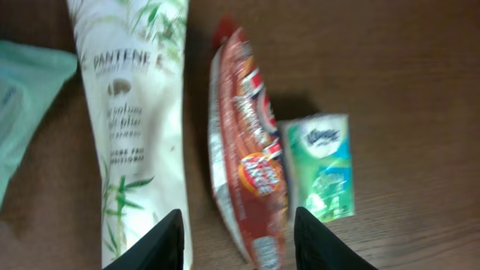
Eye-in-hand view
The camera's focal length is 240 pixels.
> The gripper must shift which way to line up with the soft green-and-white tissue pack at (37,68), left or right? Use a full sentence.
In this image, the soft green-and-white tissue pack at (37,68) sits on the gripper's left.
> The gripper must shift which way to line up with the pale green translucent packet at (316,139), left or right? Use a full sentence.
In this image, the pale green translucent packet at (316,139) sits on the gripper's right.
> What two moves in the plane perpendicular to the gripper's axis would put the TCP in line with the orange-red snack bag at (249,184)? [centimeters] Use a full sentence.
Move the gripper 0.6 cm to the right and 2.7 cm down.
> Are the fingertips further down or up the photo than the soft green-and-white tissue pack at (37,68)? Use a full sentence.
In the photo, the fingertips appear further down.
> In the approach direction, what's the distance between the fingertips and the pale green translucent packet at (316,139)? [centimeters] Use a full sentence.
The approach depth from the fingertips to the pale green translucent packet at (316,139) is about 7.4 cm.
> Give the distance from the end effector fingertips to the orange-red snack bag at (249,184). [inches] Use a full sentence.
Measured from the fingertips, the orange-red snack bag at (249,184) is 2.6 in away.
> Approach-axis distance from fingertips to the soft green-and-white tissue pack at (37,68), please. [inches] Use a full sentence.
The remaining forward travel before the fingers are even with the soft green-and-white tissue pack at (37,68) is 2.3 in.
